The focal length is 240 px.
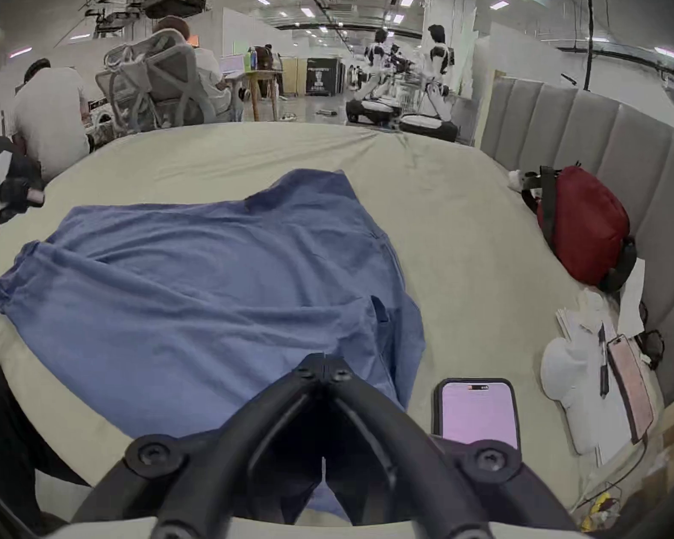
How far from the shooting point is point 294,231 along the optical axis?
12.51 inches

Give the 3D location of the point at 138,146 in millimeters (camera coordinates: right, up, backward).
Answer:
(-793, 473, -667)

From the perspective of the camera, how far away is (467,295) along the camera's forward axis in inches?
10.23

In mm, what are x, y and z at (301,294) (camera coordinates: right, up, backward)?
(-36, -25, -243)

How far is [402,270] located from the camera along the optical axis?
28.2cm

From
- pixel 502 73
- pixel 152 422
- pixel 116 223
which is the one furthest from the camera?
pixel 502 73

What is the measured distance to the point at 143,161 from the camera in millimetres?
536

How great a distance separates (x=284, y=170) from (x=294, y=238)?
0.235 m

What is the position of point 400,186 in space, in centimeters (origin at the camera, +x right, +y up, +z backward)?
(12.5, 16.0, -44.9)

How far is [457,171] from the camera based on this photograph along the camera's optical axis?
0.555 metres

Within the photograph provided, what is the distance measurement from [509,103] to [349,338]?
903 millimetres

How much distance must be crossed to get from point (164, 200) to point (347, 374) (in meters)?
0.459

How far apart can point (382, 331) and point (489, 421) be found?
0.418 feet

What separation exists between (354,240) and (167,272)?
0.238 metres

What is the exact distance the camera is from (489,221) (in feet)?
1.266

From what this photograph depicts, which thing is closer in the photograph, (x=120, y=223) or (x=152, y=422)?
(x=152, y=422)

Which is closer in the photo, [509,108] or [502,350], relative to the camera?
[502,350]

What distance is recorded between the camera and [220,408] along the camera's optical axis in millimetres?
153

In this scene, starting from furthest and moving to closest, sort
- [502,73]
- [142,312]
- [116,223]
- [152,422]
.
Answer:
[502,73] > [116,223] > [142,312] > [152,422]

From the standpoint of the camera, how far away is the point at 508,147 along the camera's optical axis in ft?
2.011

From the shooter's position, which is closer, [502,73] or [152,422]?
[152,422]

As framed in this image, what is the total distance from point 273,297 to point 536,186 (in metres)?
0.587

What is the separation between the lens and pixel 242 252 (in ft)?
0.928
